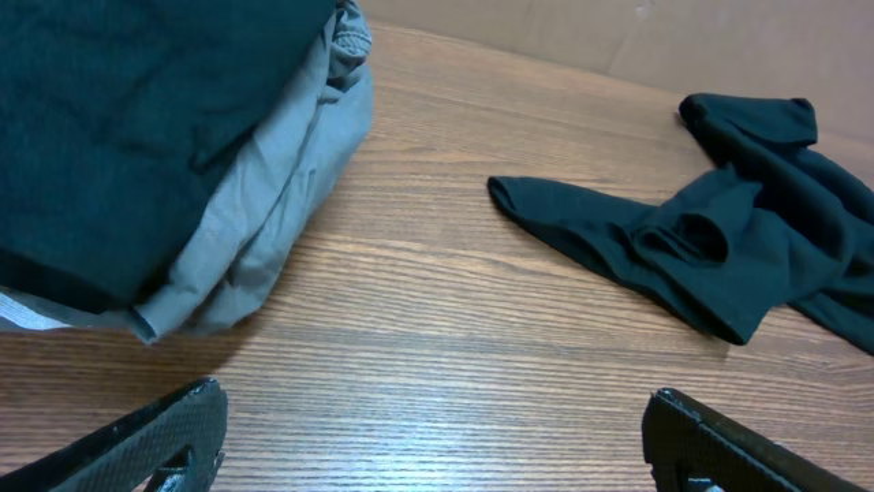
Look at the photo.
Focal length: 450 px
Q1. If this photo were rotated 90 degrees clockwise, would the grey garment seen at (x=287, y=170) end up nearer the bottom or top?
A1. Top.

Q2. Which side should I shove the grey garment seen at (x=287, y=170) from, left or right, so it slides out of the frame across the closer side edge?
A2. Right.

